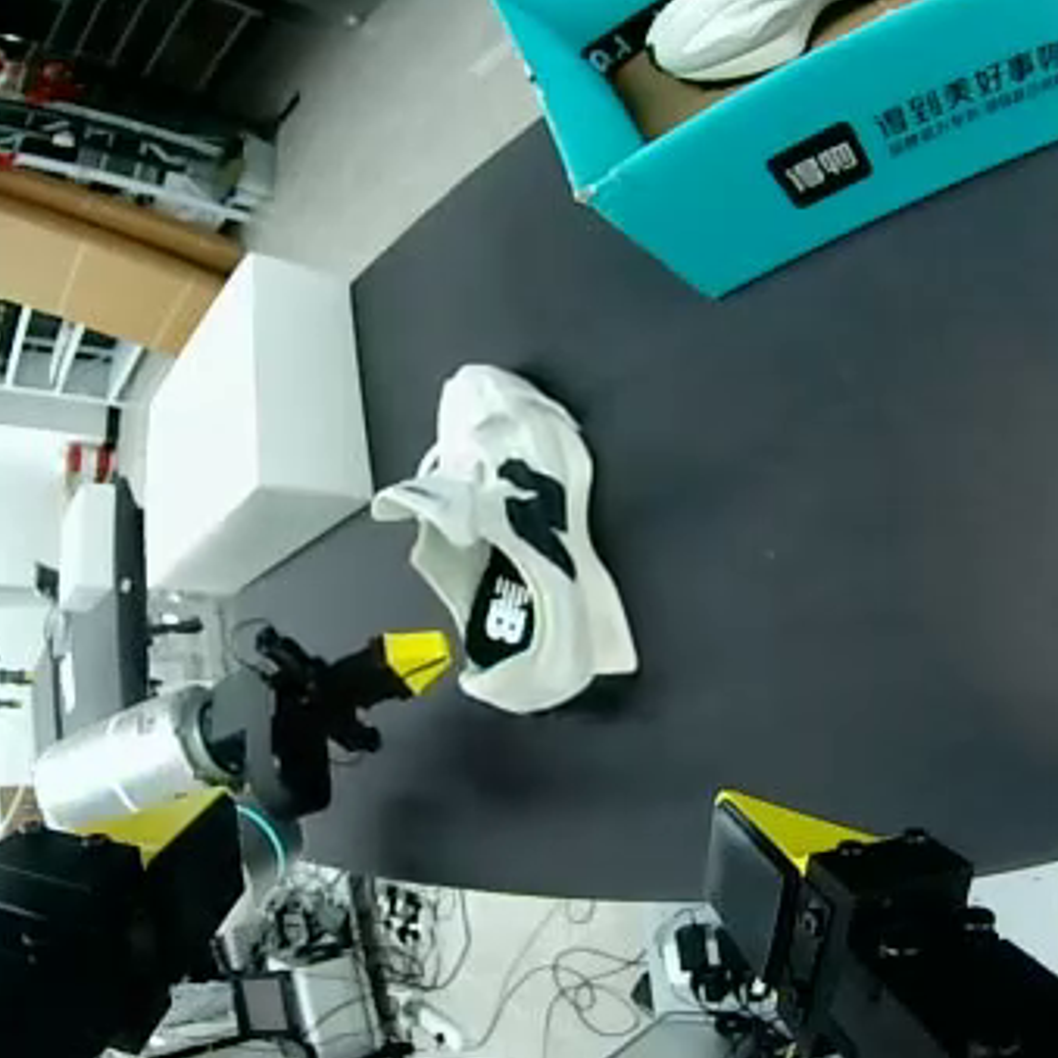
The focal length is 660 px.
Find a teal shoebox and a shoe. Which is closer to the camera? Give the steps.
Teal shoebox: at (850, 98), depth ≈ 23.3 cm
Shoe: at (507, 541), depth ≈ 43.2 cm
Comparison: 23.3 < 43.2
Closer to the camera: teal shoebox
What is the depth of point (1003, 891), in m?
0.694
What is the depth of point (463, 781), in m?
0.582
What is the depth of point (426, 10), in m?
2.097
